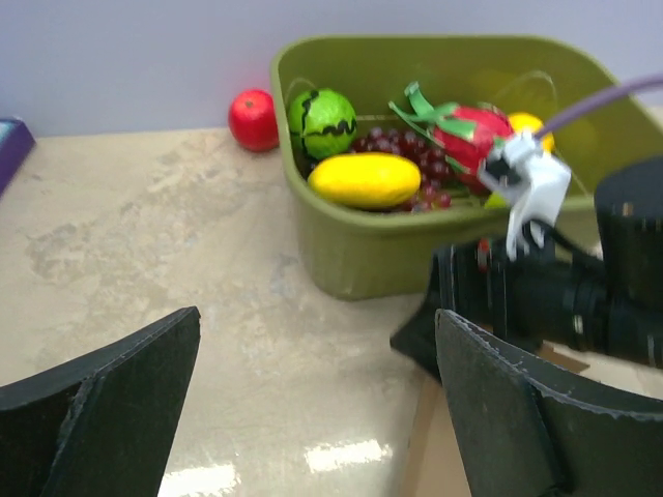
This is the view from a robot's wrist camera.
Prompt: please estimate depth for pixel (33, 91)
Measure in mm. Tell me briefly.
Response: Along the camera's viewing axis, pixel (33, 91) is 505mm out.

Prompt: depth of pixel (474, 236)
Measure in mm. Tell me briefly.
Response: The distance from the camera to pixel (474, 236) is 336mm.

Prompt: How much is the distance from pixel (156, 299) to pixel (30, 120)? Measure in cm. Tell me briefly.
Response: The segment joining pixel (156, 299) and pixel (30, 120) has a length of 33.2cm.

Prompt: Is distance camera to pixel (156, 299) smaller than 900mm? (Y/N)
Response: Y

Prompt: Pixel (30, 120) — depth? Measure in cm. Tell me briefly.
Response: Pixel (30, 120) lies at roughly 53.3cm from the camera.

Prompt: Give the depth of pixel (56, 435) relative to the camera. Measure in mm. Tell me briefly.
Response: The camera sees pixel (56, 435) at a depth of 72mm.

